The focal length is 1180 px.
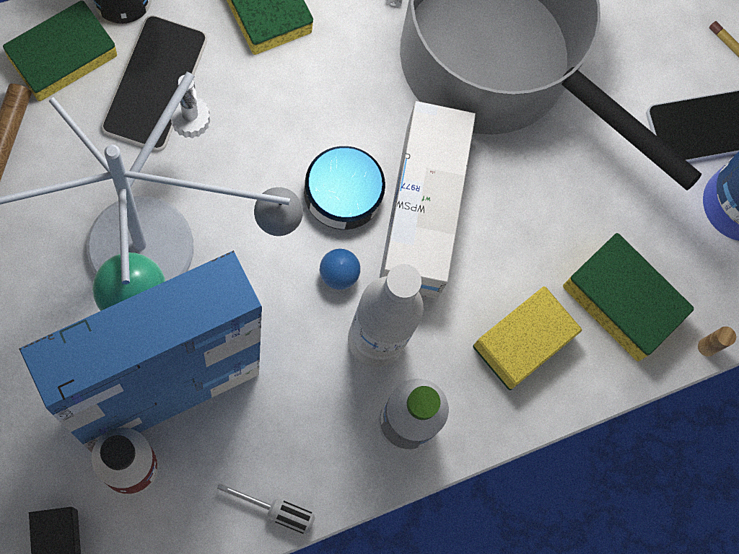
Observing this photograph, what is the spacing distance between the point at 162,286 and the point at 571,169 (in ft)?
1.821

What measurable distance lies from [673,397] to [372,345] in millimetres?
1084

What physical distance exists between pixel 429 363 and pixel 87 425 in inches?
14.58

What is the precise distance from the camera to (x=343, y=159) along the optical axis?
49.20 inches

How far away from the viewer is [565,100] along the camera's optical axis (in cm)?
133.2

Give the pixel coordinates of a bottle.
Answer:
(413,415)

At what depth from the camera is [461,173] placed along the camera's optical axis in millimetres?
1222

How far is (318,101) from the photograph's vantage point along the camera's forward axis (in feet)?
4.274

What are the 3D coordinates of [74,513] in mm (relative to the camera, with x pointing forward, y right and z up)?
(1137, -283, -227)

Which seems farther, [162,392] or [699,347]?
[699,347]

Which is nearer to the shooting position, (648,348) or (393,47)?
(648,348)

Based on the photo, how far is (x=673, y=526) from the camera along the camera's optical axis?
201.6cm

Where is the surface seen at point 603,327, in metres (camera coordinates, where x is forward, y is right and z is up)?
(1.260, 0.249, -0.053)

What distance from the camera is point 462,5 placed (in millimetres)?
1347

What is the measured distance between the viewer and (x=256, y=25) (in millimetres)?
1286

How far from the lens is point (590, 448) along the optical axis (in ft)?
6.687

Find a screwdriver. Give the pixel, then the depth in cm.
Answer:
(279, 511), 115.9 cm

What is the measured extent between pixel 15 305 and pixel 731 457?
4.381 feet

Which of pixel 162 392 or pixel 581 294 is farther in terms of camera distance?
pixel 581 294
